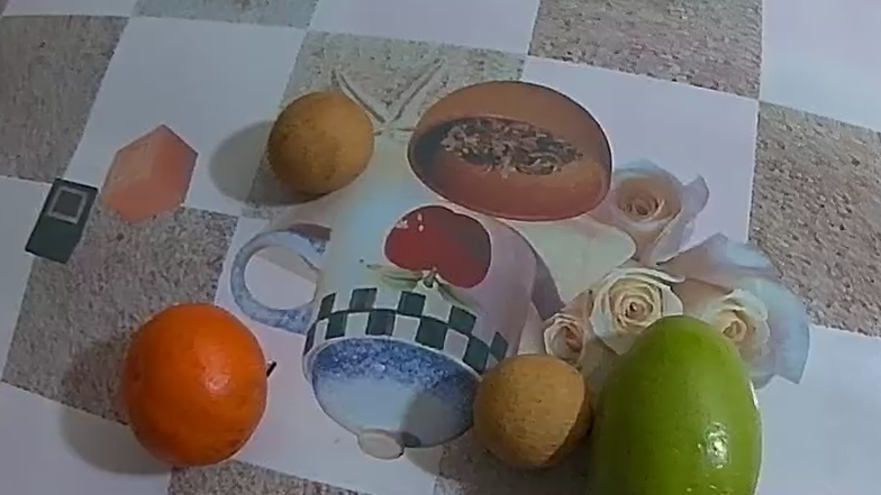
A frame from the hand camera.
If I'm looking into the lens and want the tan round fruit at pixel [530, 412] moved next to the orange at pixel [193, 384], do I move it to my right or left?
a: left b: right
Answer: b: right
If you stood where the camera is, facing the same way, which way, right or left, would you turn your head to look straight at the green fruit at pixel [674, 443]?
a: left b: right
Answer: b: right
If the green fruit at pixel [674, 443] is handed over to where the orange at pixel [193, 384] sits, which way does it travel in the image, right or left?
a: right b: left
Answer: b: left
